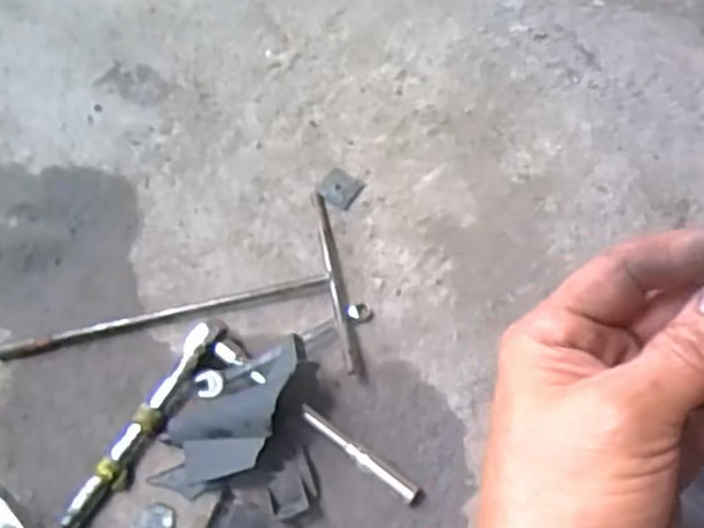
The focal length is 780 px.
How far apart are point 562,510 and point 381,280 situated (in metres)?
0.473

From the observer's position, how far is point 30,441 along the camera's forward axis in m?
0.658

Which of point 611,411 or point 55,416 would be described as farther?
point 55,416

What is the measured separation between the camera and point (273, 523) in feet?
1.968

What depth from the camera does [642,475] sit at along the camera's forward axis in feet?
0.708

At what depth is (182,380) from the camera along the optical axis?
64.8cm

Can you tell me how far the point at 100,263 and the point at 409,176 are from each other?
29.3cm

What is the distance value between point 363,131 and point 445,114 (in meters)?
0.081

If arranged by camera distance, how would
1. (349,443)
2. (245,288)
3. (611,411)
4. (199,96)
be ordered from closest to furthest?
(611,411) < (349,443) < (245,288) < (199,96)

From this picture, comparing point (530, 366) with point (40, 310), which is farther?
point (40, 310)

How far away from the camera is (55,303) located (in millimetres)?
706

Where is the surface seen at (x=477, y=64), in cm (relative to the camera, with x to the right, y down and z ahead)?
(12.6, -20.1, 77.5)

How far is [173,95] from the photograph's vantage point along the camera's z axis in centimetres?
79.1

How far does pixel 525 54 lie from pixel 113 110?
1.368 feet

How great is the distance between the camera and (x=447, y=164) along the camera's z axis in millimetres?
733

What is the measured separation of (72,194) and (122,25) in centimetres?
20.8

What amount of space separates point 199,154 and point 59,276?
169 mm

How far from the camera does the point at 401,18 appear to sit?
0.806 m

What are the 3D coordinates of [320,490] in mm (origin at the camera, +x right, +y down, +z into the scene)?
(-23, 174, 609)

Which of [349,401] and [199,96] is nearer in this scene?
[349,401]

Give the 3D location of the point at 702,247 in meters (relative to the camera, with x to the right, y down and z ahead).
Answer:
(0.111, -0.005, 0.242)

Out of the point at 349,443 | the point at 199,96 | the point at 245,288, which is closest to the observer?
the point at 349,443

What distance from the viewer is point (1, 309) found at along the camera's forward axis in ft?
2.298
